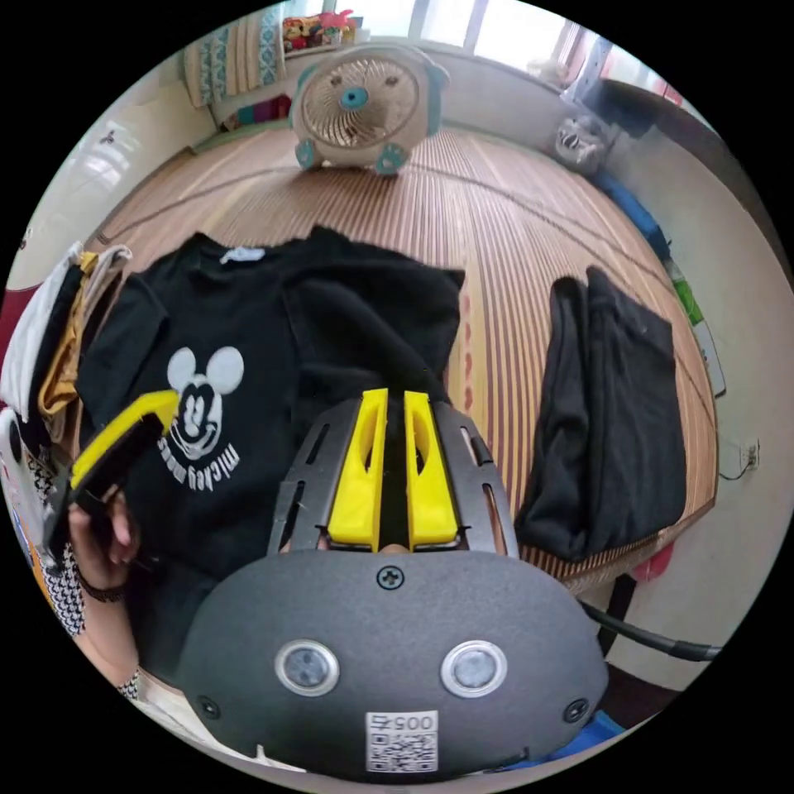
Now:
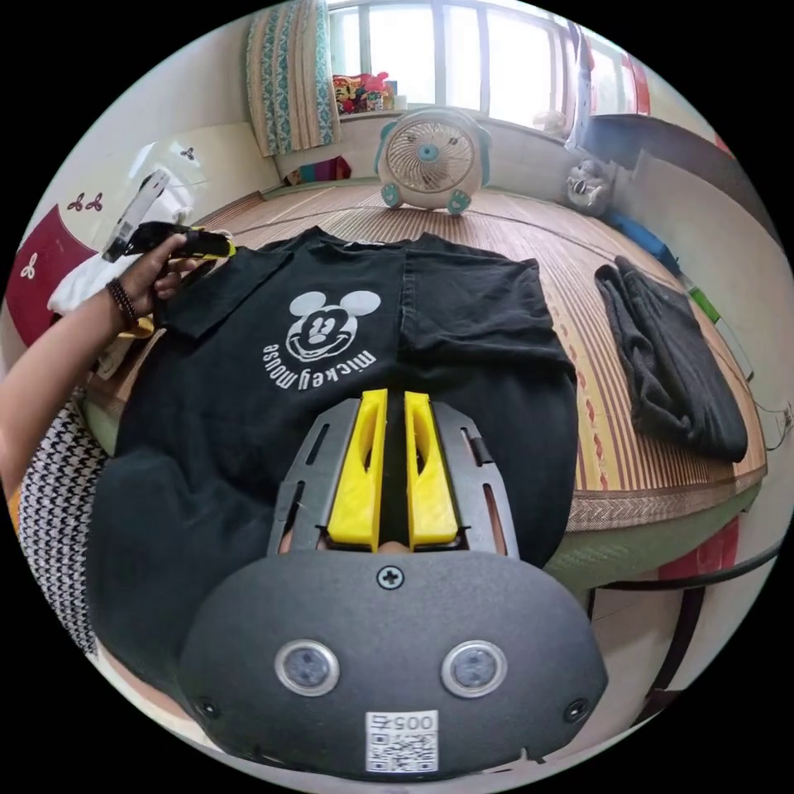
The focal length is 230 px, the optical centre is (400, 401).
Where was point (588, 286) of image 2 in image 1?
[536, 302]
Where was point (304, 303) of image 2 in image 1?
[178, 369]
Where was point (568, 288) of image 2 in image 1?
[503, 308]
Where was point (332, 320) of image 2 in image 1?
[201, 401]
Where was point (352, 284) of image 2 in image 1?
[220, 336]
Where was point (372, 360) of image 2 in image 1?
[236, 462]
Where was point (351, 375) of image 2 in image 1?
[221, 480]
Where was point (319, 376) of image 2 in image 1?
[199, 477]
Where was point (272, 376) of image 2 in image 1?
[168, 469]
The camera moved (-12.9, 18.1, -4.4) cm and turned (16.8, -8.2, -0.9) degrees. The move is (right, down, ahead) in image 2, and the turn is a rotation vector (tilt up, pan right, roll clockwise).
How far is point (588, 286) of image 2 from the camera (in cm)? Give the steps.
In image 1: (536, 302)
Lens distortion: too large to triangulate
Estimated depth ≈ 35.2 cm
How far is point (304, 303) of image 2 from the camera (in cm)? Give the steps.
In image 1: (178, 369)
Lens distortion: too large to triangulate
Estimated depth ≈ 32.9 cm
